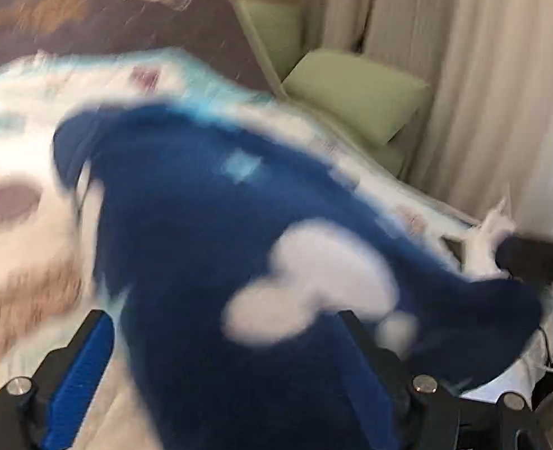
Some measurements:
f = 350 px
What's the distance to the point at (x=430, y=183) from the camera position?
~128.9 centimeters
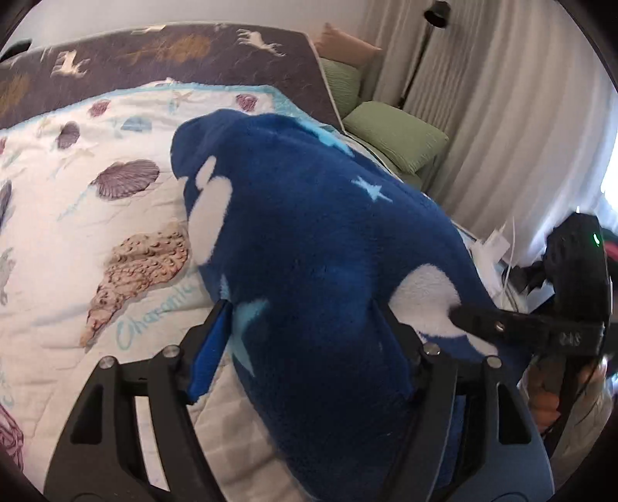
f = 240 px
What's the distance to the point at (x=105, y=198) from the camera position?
~20.9 centimeters
